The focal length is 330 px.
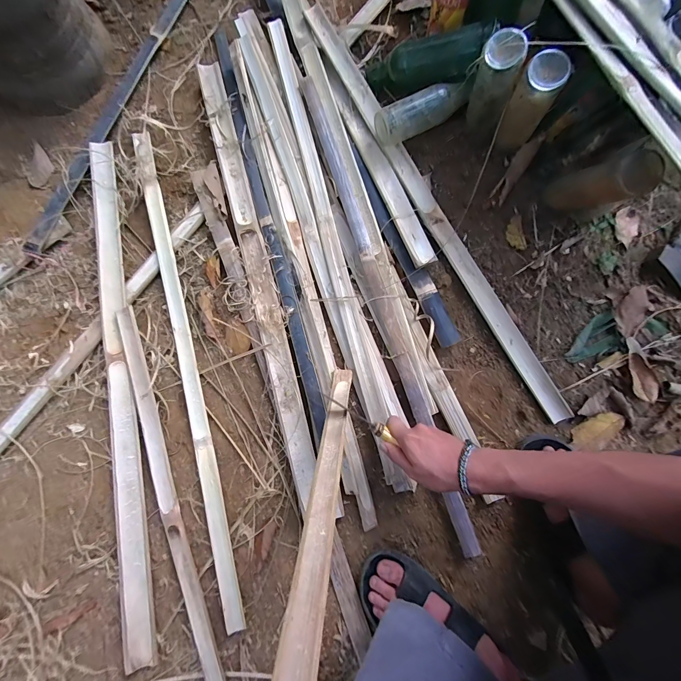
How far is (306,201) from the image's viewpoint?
0.605 m

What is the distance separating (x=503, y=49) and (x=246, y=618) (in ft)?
3.037

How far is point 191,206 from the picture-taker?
64.1 centimetres

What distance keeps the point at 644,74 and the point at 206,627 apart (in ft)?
3.196

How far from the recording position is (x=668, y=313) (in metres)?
0.598

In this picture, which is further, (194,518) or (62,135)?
(62,135)

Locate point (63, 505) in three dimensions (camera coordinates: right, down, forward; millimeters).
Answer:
(-454, 271, 538)

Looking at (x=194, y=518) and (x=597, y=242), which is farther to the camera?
(x=597, y=242)

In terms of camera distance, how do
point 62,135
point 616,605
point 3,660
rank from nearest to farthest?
point 616,605, point 3,660, point 62,135

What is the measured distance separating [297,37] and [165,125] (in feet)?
1.007

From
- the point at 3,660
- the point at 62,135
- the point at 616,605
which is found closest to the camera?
the point at 616,605

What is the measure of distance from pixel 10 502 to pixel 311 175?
0.759m

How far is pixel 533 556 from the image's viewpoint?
1.551ft

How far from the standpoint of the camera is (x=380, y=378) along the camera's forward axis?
0.556 meters

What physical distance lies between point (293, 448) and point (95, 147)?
2.196 ft

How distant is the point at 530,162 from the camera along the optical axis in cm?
58.4

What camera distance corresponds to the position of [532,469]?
1.158 feet

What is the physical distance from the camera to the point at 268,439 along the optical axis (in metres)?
0.559

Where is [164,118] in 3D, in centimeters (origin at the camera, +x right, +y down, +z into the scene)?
(-35.2, -44.4, 65.5)

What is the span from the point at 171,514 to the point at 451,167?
77.1 centimetres

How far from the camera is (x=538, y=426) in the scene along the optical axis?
567mm

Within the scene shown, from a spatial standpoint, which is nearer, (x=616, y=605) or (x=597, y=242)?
(x=616, y=605)

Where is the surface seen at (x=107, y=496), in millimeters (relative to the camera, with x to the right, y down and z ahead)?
(-387, 258, 543)
